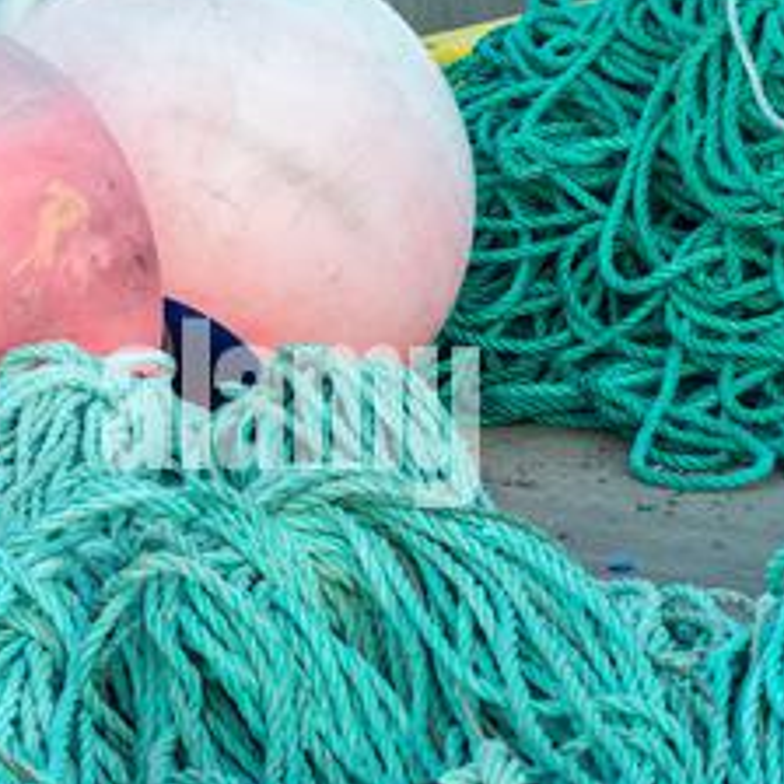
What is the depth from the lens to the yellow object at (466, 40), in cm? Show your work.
Opposite edges: (423, 41), (513, 19)
Physical size across the view: about 23.2 cm
Apparent size = sqrt((513 - 423)^2 + (41 - 19)^2) = 93 px
Focal length: about 2280 px
Distance = focal length * physical size / apparent size = 2280 * 23.2 / 93 = 568.8 cm
